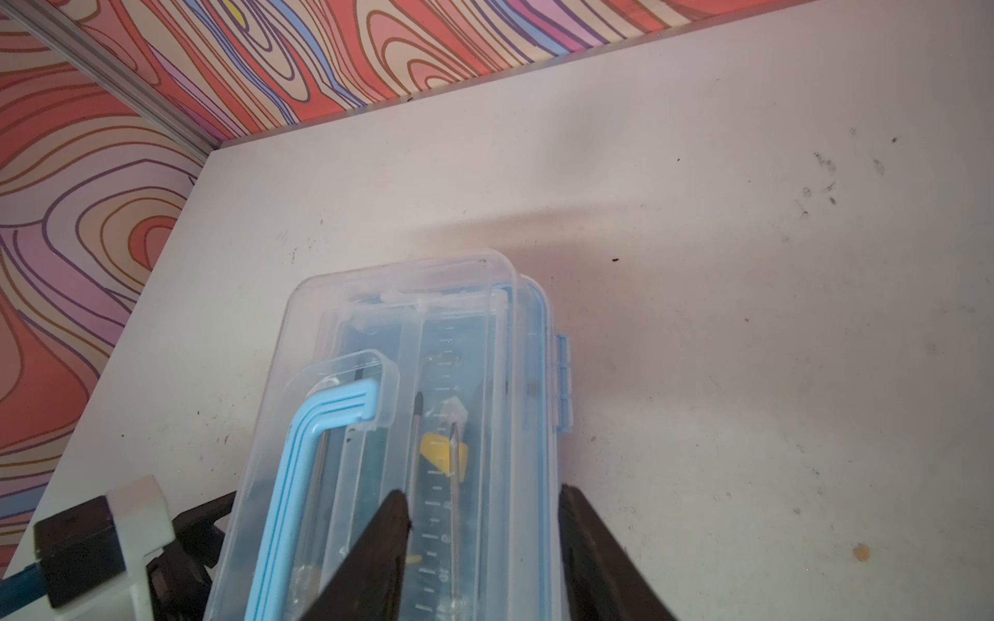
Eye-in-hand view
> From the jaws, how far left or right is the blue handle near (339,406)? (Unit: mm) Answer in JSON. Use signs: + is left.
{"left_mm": 65}
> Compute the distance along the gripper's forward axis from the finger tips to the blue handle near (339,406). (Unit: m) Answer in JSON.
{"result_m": 0.072}
